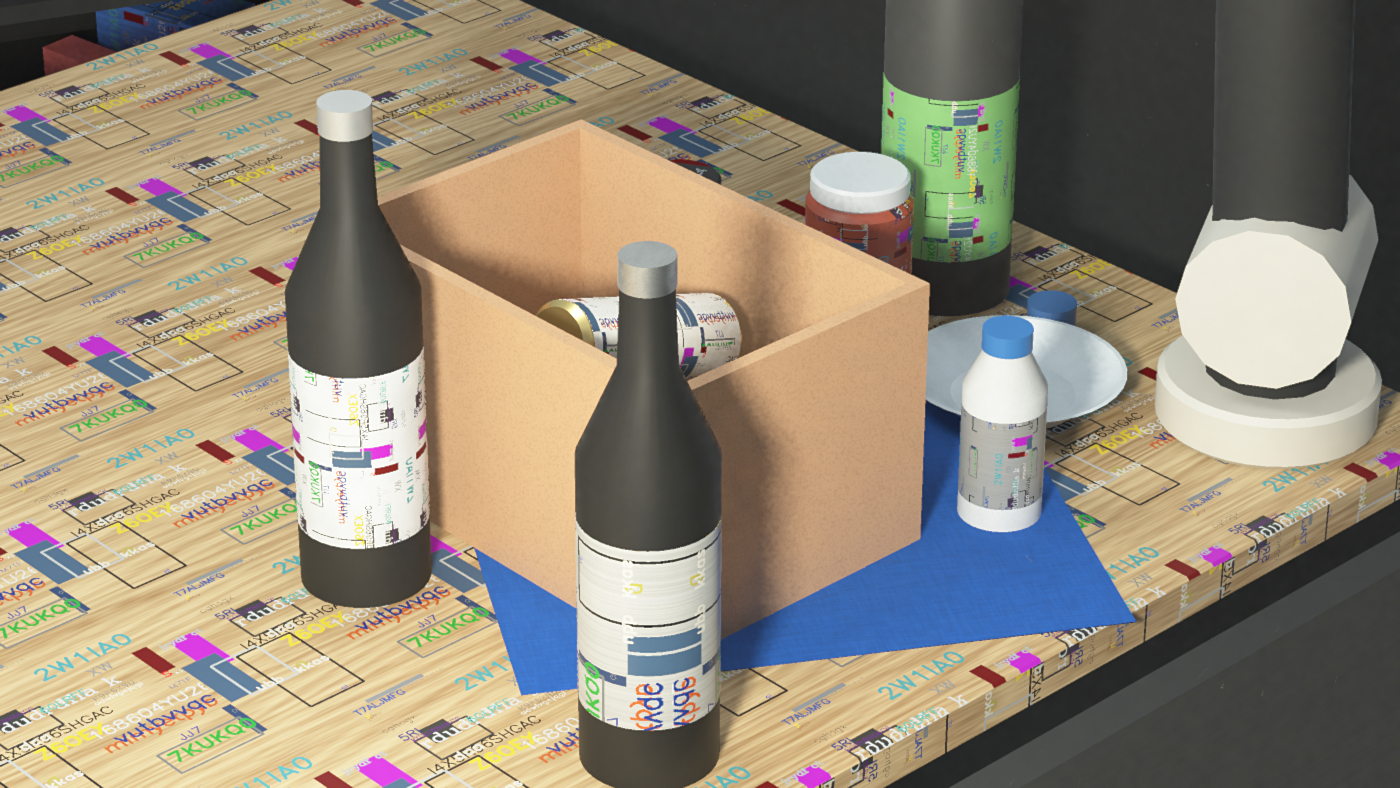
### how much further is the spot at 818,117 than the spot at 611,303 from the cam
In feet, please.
2.4 feet.

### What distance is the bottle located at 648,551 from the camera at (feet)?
6.3 feet.

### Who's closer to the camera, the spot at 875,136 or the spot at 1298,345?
The spot at 1298,345.

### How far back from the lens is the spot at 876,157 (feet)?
7.8 feet.

